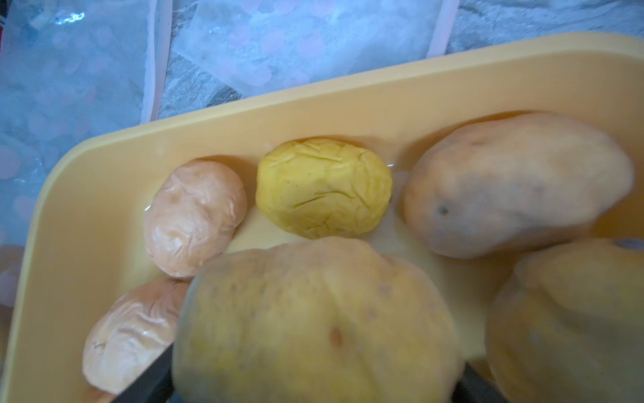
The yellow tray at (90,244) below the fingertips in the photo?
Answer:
no
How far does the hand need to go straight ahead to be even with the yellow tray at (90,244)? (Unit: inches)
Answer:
3.1
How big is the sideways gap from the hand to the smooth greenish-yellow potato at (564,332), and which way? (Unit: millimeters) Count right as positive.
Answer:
+89
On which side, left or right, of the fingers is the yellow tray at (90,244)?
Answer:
left
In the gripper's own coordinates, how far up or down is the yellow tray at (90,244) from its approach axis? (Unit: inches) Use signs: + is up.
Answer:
-0.8
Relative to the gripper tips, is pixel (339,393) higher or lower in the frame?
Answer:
lower
